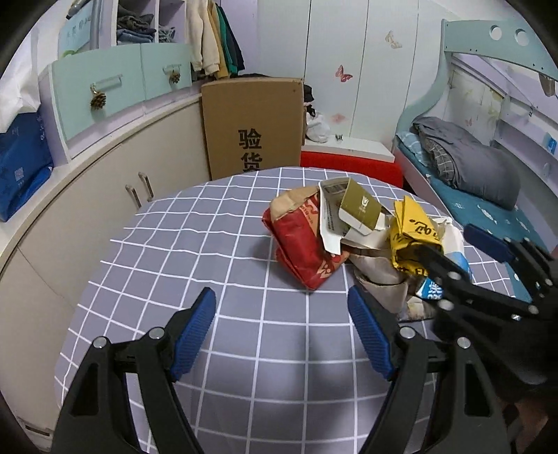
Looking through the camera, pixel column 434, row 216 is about 275 mm away.
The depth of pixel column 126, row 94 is 451 mm.
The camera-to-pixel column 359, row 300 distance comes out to 99 mm.
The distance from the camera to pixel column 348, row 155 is 1330 mm.
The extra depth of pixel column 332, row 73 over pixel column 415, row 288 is 1022 mm.
